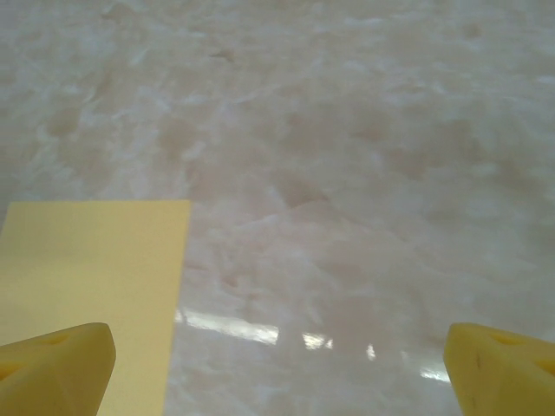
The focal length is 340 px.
pixel (296, 208) depth: 27 centimeters.
depth of pixel (316, 337): 24 centimeters.
pixel (128, 393) depth value: 25 centimeters.
